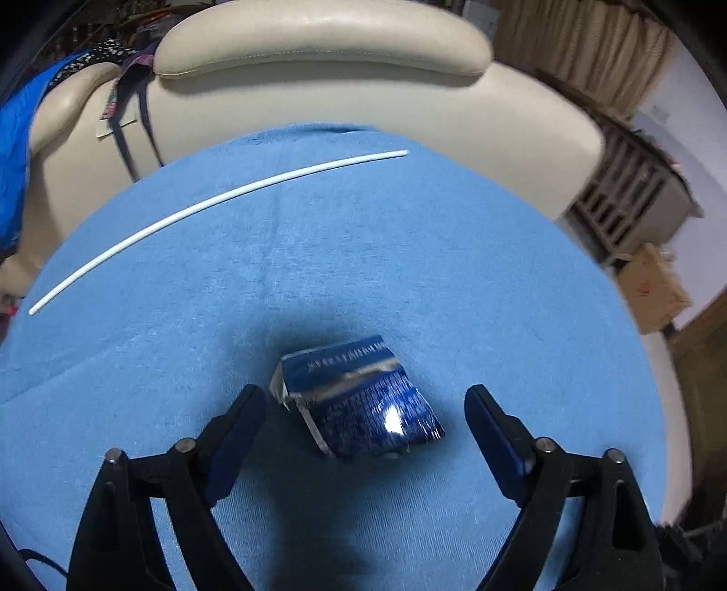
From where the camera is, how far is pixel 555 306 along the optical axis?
9.66 inches

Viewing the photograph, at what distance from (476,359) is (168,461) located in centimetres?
20.7

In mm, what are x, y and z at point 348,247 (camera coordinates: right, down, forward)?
(-12, -57, 250)

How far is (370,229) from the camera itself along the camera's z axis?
0.267 meters

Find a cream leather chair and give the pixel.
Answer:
(318,59)

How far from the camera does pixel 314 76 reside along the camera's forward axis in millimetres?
286

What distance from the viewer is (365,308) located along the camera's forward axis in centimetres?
21.9

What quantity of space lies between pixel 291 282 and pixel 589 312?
1.078 feet

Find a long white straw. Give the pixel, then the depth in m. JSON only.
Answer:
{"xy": [204, 205], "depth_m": 0.265}

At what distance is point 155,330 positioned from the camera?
18.4 cm

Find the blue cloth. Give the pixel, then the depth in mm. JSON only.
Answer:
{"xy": [409, 255], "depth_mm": 254}

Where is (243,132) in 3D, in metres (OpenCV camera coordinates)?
(-0.185, -0.278, 0.344)

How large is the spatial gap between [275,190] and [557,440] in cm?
37.5

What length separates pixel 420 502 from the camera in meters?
0.146

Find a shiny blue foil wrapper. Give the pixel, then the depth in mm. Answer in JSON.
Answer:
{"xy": [359, 395], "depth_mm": 156}

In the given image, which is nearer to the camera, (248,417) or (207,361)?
(248,417)

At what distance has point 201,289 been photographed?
209 millimetres

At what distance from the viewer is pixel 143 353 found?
0.567 ft

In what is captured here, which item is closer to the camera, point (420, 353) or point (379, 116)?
point (420, 353)

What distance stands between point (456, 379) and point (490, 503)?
0.098m

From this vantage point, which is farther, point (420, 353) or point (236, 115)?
point (236, 115)
